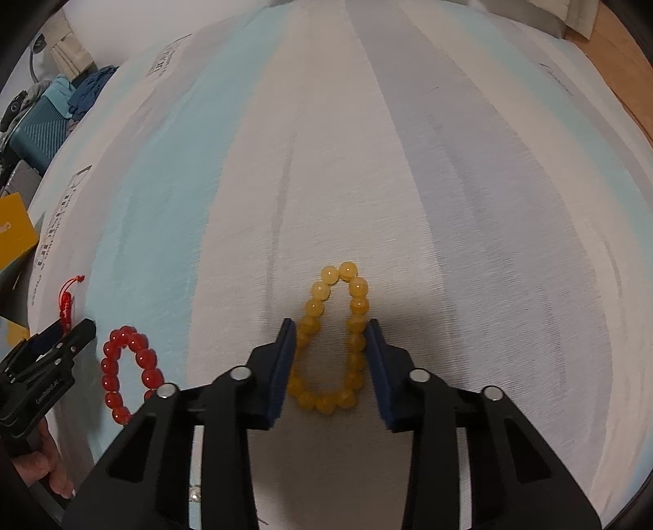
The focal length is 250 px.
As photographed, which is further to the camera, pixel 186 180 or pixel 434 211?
pixel 186 180

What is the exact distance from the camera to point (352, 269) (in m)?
0.134

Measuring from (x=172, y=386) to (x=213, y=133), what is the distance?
0.239 m

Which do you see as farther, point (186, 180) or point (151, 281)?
point (186, 180)

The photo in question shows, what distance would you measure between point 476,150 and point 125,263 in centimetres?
30.8

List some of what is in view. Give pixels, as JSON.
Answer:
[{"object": "yellow bead bracelet", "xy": [332, 338]}]

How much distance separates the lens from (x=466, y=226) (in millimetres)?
142

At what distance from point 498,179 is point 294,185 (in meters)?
0.156

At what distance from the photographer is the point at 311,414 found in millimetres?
108

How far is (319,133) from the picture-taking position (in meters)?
0.190

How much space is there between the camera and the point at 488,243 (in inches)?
5.35

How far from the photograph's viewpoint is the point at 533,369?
4.01 inches

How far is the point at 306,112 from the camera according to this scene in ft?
0.679

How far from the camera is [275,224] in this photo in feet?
0.506

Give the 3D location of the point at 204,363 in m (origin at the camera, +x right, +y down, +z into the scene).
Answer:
(-0.073, 0.055, 0.121)

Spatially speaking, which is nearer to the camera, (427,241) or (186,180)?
(427,241)

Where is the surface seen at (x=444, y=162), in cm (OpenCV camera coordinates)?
(8.4, -7.8, 16.6)

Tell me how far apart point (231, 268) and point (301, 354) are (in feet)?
0.221
